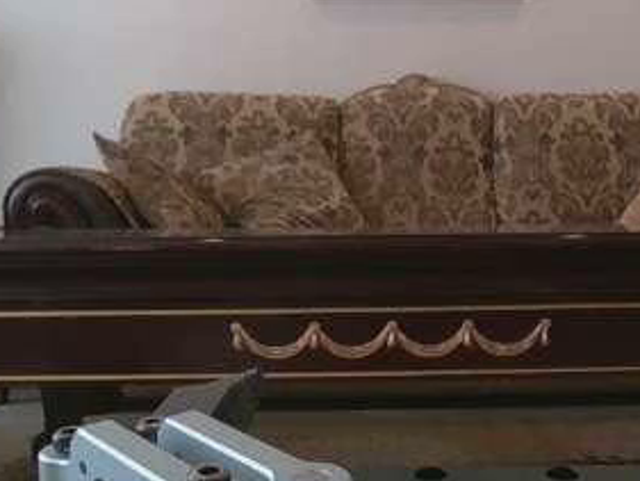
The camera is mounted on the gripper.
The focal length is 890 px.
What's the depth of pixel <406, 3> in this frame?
333.7 cm from the camera.

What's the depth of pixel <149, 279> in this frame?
129.8 cm from the camera.

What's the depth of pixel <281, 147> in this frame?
300.1 cm from the camera.

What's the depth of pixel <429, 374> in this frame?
127.3 cm from the camera.

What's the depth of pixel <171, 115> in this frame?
312.3 cm from the camera.

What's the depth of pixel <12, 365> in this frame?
133.0 cm from the camera.

